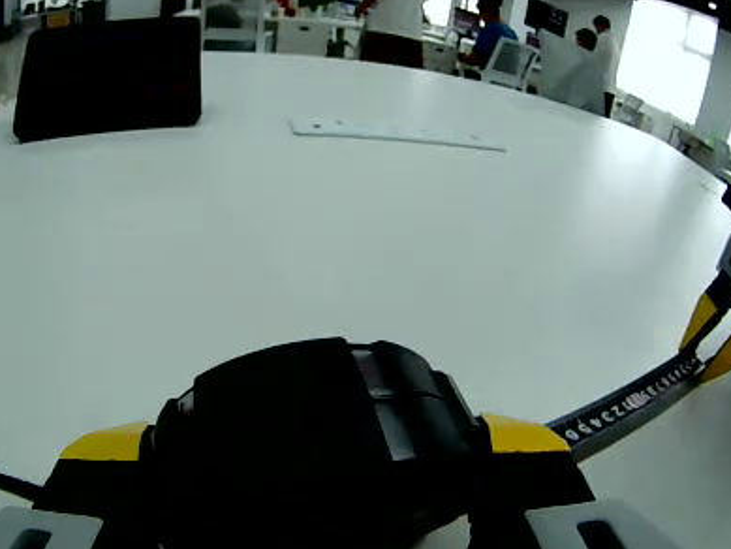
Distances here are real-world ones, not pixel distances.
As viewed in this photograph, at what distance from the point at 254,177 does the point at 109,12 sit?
5522 mm

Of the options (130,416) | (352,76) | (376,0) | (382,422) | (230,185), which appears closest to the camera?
(382,422)

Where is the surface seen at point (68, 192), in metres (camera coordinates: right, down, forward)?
(-0.235, -0.059, 0.250)

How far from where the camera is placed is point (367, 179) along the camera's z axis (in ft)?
1.170

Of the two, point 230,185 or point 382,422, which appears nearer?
point 382,422

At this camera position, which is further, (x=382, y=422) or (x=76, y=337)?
(x=76, y=337)

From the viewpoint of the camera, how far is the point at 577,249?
1.083 ft

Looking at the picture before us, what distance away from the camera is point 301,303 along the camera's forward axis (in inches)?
8.49

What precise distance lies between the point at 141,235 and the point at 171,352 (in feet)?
0.334

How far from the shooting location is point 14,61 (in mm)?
2863

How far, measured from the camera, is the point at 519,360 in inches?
8.33

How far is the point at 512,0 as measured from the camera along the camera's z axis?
16.182ft

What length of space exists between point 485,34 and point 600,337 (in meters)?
3.348

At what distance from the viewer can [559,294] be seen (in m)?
0.269

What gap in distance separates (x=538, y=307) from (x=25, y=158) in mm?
470

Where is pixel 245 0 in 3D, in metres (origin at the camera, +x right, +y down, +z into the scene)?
(-0.848, -1.976, 2.317)

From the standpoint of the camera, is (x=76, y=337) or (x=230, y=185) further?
(x=230, y=185)

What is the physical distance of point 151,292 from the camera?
0.643ft

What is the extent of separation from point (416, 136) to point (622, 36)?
21.466ft

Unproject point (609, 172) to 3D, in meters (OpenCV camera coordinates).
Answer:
(0.432, -0.165, 0.590)

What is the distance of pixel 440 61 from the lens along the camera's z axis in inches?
122.46

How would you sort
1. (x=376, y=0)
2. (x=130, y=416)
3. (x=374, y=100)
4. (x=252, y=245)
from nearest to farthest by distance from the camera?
(x=130, y=416)
(x=252, y=245)
(x=374, y=100)
(x=376, y=0)

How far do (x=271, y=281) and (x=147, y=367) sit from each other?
0.089 m
